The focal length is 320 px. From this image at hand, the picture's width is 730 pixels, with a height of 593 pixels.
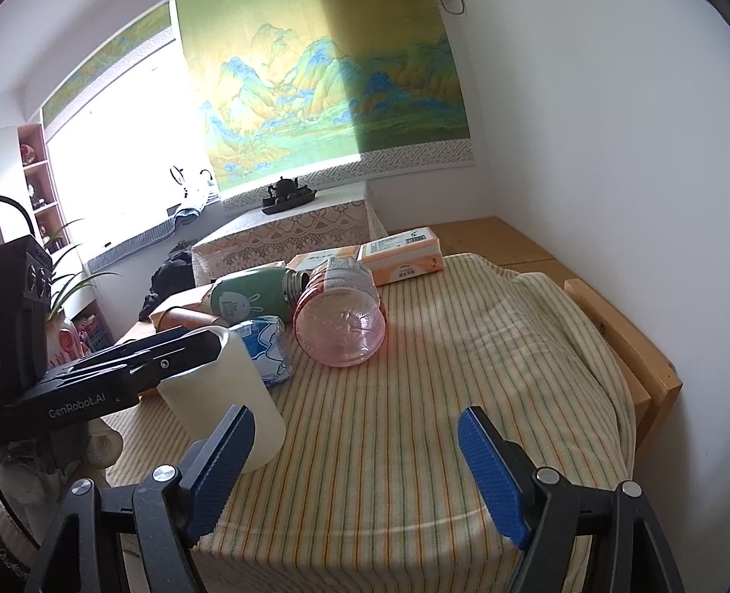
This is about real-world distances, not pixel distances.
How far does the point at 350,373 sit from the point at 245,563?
7.50 inches

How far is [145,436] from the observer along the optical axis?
24.9 cm

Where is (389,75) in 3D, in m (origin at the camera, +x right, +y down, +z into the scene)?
(0.143, -1.204, 1.416)

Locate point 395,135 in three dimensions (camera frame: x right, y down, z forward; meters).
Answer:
(0.168, -0.884, 1.582)

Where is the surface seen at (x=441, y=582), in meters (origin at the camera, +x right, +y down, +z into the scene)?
(0.048, 0.170, 0.128)

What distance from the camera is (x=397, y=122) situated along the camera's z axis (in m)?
1.55

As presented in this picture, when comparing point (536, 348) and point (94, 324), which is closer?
point (536, 348)

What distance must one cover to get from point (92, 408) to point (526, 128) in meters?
1.49

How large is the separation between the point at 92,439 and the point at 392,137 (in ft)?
5.83

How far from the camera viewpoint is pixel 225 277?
393 millimetres

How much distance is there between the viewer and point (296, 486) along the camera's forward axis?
189mm

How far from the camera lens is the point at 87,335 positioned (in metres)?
1.86

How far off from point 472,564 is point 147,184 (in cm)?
300.4

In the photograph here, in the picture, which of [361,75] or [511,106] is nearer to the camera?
[511,106]

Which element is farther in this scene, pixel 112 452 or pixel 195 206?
pixel 195 206

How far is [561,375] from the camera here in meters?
0.22

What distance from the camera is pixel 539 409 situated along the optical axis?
0.20 metres

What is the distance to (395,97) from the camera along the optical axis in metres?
1.48

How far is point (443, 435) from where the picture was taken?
7.92 inches

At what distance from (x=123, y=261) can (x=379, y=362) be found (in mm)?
2440

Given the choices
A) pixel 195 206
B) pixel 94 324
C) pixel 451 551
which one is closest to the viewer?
pixel 451 551

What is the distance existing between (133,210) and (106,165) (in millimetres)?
589

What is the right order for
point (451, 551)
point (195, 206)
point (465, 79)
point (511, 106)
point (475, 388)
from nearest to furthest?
point (451, 551), point (475, 388), point (511, 106), point (465, 79), point (195, 206)
